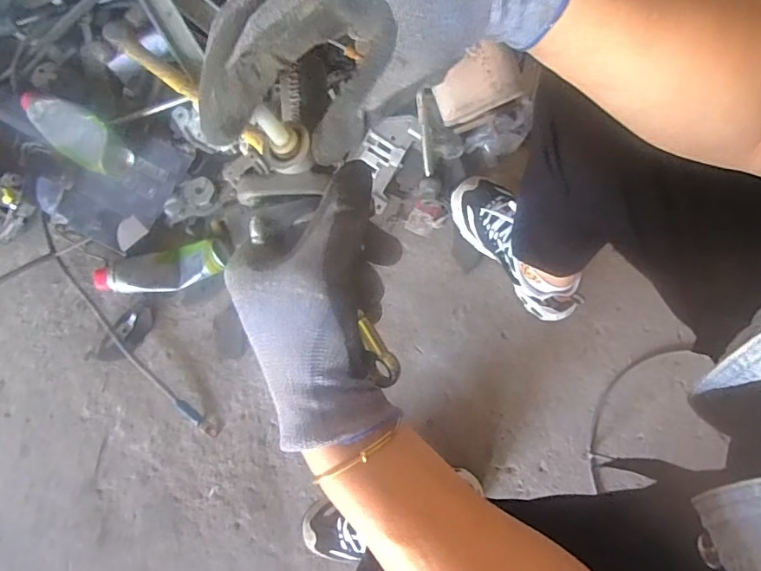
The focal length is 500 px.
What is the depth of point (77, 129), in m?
0.75
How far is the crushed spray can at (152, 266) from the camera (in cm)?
80.5
